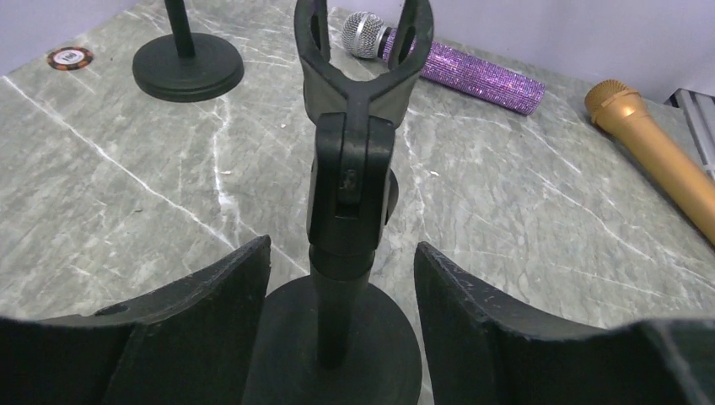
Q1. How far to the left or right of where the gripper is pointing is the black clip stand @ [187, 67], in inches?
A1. left 6.7

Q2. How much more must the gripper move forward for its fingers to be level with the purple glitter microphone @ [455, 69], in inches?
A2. 11.6

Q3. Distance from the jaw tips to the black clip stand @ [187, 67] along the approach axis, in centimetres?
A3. 26.1

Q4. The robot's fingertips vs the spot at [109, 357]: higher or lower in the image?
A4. higher

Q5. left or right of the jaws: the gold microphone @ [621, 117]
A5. right

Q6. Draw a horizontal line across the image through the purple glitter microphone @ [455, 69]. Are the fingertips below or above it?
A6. below

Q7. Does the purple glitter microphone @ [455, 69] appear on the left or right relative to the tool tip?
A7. right

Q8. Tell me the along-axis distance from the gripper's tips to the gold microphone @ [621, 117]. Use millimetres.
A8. 235

